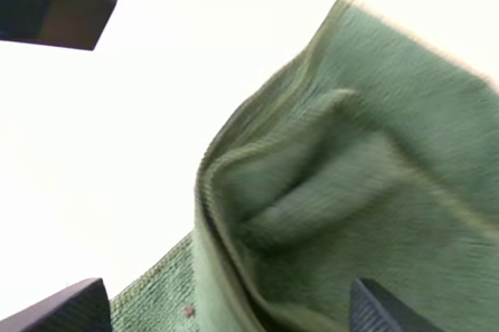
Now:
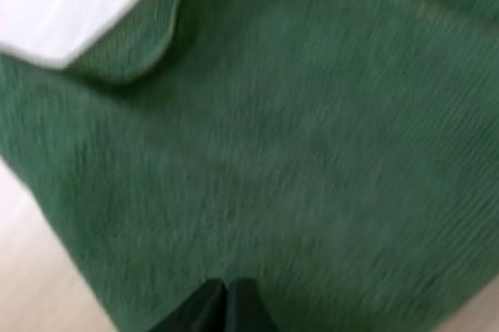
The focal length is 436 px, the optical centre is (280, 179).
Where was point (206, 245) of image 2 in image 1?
out of view
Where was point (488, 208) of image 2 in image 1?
out of view
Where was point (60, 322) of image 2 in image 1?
out of view
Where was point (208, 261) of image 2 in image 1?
out of view
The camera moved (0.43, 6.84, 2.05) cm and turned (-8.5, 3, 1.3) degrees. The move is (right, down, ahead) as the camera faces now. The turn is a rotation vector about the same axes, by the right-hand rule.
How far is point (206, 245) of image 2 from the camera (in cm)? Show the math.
Same point in image 1: out of view, so can't triangulate
Depth by eye ≈ 13.9 cm
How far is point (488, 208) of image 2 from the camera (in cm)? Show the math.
Same point in image 1: out of view, so can't triangulate
Depth by eye ≈ 11.9 cm
